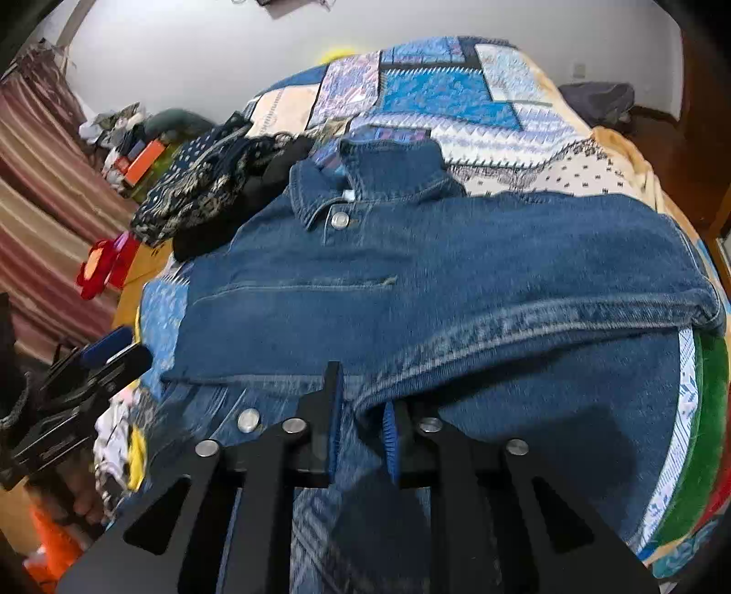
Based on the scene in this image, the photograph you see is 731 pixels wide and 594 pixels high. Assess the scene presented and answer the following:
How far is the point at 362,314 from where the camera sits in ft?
0.73

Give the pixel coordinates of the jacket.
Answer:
(411,283)

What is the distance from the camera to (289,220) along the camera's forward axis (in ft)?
1.08

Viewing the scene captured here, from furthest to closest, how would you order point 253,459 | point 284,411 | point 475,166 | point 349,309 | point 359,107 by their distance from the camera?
point 359,107 → point 475,166 → point 349,309 → point 284,411 → point 253,459

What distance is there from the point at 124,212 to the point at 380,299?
6.404 ft

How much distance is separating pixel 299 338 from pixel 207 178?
282mm

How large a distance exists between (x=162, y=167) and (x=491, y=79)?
160.0 cm

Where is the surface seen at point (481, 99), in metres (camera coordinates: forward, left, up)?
(0.393, -0.237, 0.388)

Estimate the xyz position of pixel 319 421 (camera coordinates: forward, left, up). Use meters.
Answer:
(0.081, 0.011, -0.036)

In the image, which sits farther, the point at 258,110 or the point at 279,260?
the point at 258,110

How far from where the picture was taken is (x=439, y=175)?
0.27m

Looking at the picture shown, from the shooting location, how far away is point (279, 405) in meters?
0.19

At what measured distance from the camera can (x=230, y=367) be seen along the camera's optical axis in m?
0.24

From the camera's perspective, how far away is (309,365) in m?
0.21

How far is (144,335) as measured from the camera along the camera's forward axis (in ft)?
1.42

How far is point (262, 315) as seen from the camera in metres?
0.26

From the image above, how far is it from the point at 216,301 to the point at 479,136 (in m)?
0.42

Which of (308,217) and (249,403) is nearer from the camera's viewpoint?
(249,403)
